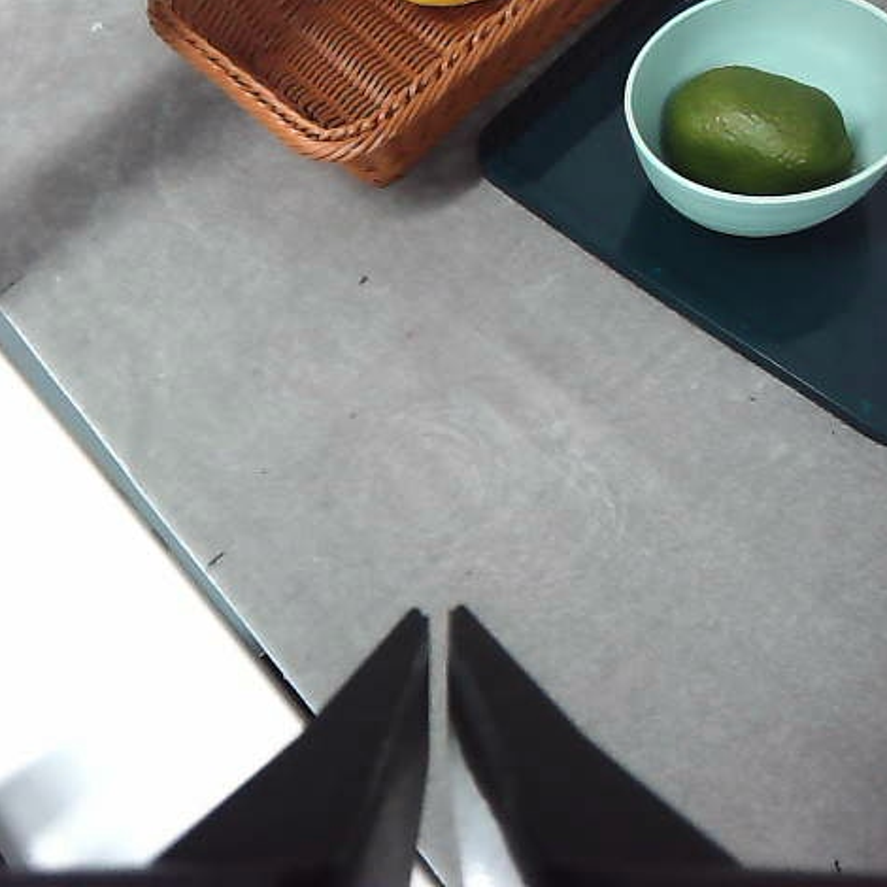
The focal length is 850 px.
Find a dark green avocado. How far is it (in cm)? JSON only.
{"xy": [753, 131], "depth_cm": 36.0}
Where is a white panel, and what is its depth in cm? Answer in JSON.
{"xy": [23, 640], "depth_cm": 39.3}
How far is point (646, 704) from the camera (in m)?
0.327
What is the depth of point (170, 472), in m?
0.415
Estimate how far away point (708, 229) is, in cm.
40.2
